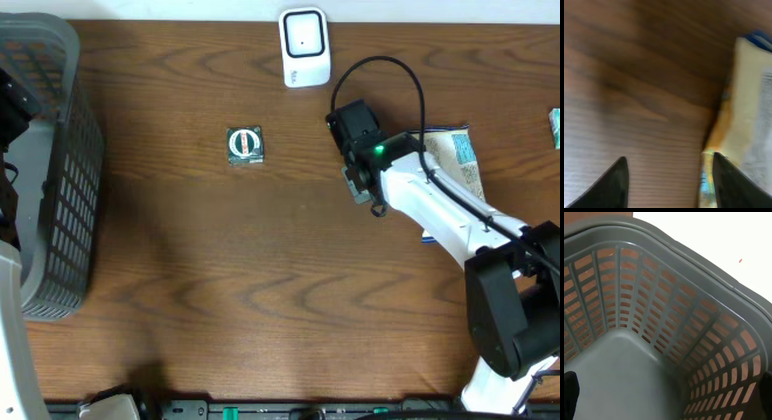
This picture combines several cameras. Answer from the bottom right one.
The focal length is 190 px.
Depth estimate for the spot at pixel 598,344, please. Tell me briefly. 377 mm or so.
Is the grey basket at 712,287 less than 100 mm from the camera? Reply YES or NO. NO
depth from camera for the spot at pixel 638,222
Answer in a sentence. The camera is 212 mm from the spot at pixel 638,222.
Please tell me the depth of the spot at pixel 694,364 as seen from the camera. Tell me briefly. Roughly 314 mm.
